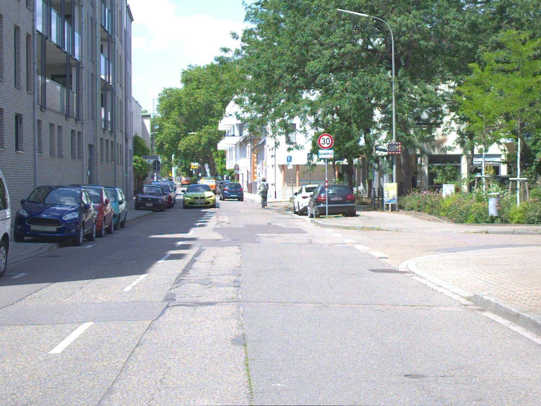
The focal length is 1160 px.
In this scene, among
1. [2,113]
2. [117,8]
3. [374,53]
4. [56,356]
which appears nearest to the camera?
[56,356]

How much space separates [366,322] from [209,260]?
410 inches

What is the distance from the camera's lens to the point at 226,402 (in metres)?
8.02

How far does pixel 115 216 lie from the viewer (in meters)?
34.2

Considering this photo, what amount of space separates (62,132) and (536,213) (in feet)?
64.5

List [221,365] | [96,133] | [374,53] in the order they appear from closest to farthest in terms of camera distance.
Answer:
[221,365] < [96,133] < [374,53]

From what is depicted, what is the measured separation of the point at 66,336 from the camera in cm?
1167

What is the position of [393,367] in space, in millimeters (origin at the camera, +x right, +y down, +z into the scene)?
(1025, 1367, 9676)

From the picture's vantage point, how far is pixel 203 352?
10252mm

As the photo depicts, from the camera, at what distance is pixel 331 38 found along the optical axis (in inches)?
2154

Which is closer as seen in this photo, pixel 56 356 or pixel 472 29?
pixel 56 356

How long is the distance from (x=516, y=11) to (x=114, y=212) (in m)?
35.4

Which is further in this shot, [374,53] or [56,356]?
[374,53]

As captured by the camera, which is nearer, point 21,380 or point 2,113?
point 21,380

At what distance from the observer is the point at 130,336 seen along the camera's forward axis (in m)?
11.6

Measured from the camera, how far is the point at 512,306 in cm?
1353

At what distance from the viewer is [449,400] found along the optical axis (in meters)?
8.31

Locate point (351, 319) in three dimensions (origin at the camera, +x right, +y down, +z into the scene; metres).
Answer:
(0.91, 1.30, 13.01)

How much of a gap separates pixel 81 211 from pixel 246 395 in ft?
69.9

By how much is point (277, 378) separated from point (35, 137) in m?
32.1

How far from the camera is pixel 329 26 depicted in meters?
53.4

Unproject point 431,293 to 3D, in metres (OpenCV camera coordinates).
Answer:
(2.28, 1.27, 16.38)

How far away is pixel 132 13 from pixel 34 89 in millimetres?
37552
